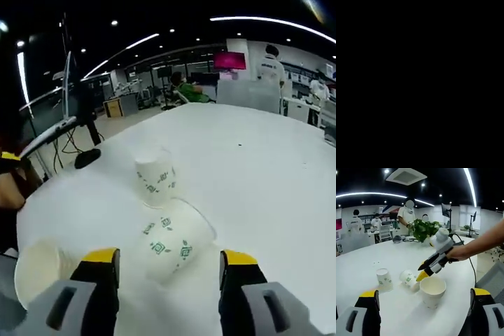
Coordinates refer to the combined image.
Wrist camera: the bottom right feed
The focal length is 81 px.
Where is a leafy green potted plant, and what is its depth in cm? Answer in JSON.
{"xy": [423, 229], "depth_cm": 77.8}
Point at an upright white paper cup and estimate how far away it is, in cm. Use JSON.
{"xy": [432, 291], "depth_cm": 19.7}
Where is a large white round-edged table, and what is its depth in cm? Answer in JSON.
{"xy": [357, 272], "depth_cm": 38.0}
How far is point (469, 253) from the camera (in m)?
0.252
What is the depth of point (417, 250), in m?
0.783
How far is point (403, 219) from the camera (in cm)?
156.5
